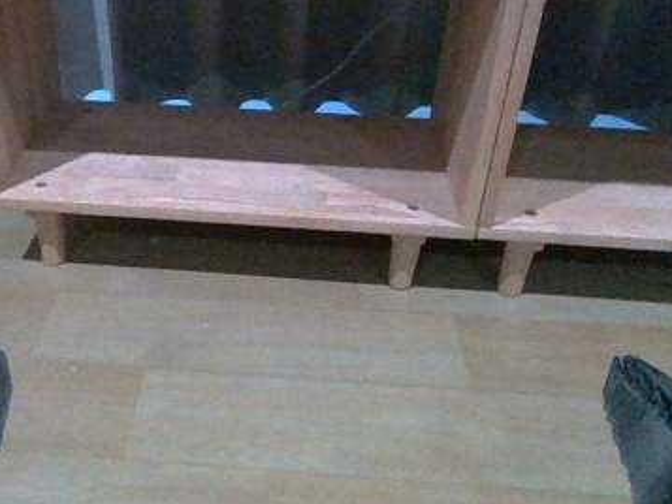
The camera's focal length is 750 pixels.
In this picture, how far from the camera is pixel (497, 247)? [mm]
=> 1074 millimeters
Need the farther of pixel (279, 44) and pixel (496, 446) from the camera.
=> Pixel (279, 44)
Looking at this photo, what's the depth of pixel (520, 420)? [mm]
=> 824 millimeters
